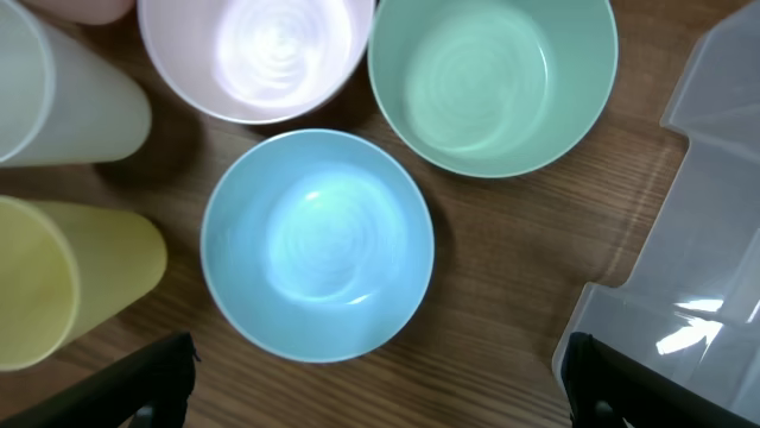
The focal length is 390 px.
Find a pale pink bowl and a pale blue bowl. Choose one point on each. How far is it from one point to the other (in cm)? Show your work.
Pale pink bowl: at (257, 58), depth ≈ 23.8 cm
Pale blue bowl: at (317, 245), depth ≈ 24.3 cm
Gap in the image plane ≈ 12.2 cm
Depth gap = 24.3 − 23.8 = 0.5 cm
Total distance = √(gap in the image plane² + depth gap²) = √(12.2² + 0.5²) = 12.2 cm
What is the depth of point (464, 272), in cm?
23.9
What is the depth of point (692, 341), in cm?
23.3
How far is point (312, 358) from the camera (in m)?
0.198
